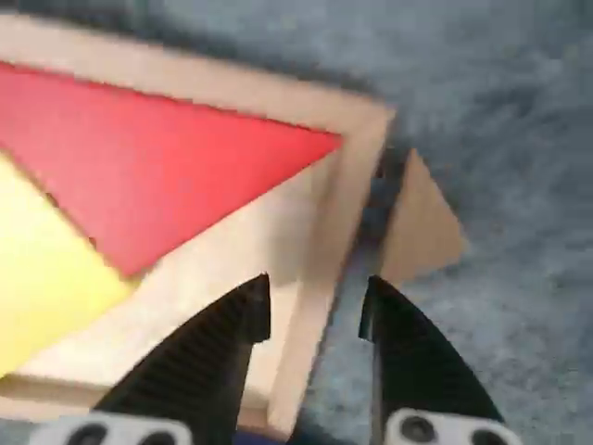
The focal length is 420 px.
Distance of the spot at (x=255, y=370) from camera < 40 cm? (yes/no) Yes
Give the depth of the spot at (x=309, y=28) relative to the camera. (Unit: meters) The spot at (x=309, y=28) sits about 0.112 m away.
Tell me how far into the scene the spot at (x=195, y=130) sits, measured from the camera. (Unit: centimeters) Roughly 11.5 cm.
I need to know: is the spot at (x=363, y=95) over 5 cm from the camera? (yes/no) Yes
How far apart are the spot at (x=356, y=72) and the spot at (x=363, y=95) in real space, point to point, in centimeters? About 0.6 cm, straight-line.
